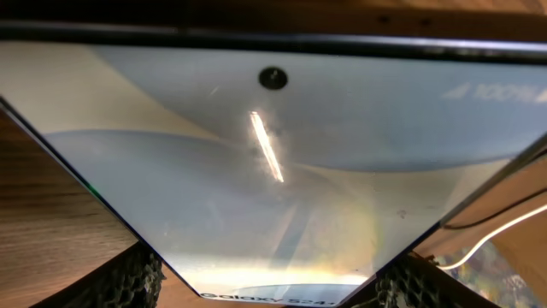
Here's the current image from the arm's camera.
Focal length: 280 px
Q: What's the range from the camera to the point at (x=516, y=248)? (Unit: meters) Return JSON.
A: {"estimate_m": 0.752}
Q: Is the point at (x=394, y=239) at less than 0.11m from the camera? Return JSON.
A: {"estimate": true}
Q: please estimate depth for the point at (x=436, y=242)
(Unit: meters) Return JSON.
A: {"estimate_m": 0.397}
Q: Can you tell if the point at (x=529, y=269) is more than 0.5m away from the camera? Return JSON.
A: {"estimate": true}
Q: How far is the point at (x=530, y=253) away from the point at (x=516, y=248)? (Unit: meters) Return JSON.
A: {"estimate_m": 0.028}
